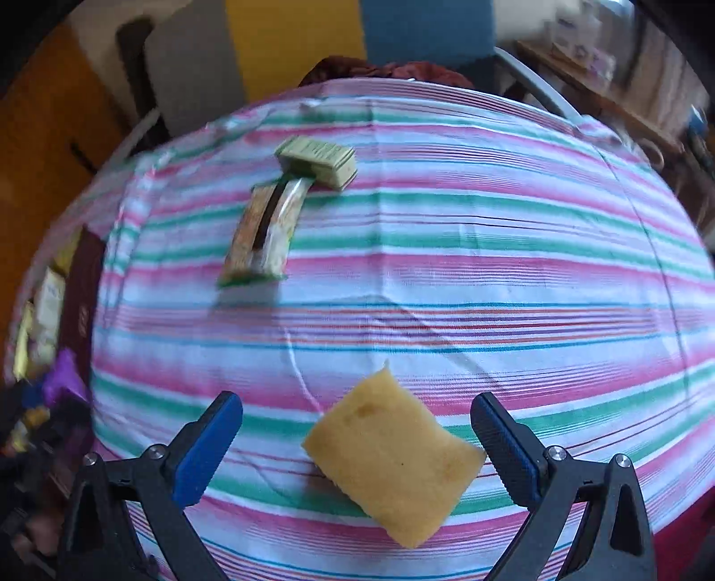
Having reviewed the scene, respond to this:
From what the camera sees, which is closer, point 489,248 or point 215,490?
point 215,490

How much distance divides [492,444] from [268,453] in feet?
0.422

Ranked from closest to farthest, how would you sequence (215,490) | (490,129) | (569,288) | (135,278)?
(215,490)
(569,288)
(135,278)
(490,129)

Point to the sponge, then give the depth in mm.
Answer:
(393, 461), 103 mm

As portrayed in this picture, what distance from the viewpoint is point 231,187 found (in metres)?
0.244

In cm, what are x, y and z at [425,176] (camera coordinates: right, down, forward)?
(6.2, -12.2, 22.0)

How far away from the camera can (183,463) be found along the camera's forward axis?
0.061 m

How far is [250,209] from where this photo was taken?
19.7 cm

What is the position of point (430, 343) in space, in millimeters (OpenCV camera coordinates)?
(47, 19, 166)

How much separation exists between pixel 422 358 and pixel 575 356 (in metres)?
0.117

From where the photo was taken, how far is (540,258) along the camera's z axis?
179 mm

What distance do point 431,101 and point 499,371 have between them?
1.045 ft

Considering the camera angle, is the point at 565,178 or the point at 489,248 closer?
the point at 489,248

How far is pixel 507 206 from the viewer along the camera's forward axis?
0.200 metres

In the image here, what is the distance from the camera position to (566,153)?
8.83 inches

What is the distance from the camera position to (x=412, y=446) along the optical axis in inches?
4.16

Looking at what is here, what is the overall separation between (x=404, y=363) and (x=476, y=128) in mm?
279

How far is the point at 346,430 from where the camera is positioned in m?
0.113
